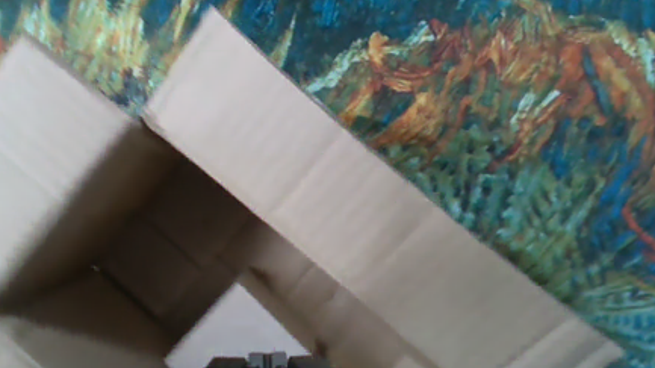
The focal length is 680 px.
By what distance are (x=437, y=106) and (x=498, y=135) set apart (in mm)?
41

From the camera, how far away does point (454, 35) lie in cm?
42.8

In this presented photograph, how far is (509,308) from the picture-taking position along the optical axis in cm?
26.6

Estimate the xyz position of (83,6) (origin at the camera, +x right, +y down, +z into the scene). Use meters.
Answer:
(-0.152, -0.111, 0.419)

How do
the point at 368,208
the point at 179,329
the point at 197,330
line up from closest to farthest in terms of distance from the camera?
1. the point at 368,208
2. the point at 197,330
3. the point at 179,329

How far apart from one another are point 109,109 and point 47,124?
2.6cm

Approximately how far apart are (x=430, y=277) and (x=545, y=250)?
0.188 meters

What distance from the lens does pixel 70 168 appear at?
0.278 meters

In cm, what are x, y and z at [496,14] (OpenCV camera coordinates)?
(10.4, -10.4, 42.9)

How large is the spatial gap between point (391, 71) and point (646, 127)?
159 millimetres

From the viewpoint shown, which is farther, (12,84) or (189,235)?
(189,235)

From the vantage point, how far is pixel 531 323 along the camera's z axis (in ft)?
0.873

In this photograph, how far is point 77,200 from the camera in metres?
0.292

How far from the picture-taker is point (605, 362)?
270 millimetres

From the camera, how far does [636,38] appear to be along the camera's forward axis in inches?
17.03

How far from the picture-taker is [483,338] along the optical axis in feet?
0.878

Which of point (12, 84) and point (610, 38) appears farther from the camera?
point (610, 38)

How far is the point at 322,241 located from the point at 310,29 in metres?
0.197

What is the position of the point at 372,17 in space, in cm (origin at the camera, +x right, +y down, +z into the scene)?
(2.8, -10.3, 42.6)

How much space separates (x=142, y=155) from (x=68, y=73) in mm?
65

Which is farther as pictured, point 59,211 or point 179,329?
point 179,329

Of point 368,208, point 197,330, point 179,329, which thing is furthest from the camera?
point 179,329

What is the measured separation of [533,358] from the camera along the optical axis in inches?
10.60
